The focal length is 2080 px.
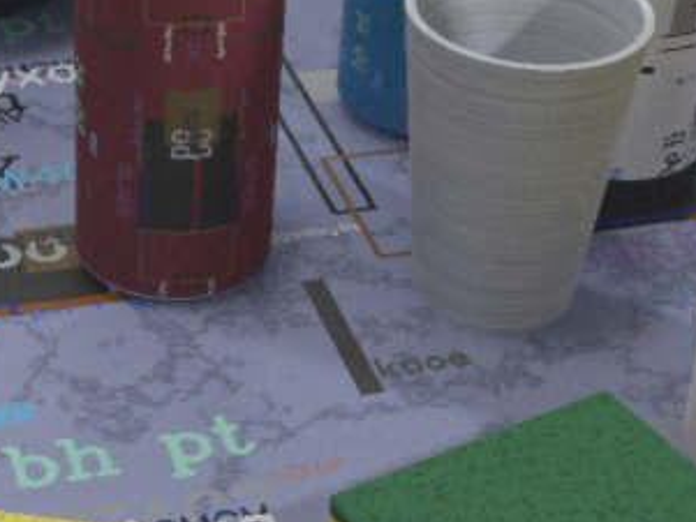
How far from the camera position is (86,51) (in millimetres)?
636

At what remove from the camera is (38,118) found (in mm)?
766

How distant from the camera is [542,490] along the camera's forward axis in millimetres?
579

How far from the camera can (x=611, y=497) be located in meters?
0.579

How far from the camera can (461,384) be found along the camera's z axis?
2.148 feet

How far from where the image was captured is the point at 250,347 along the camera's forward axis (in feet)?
2.172

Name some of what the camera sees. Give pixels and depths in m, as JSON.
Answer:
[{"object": "can", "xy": [176, 91], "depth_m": 0.627}]
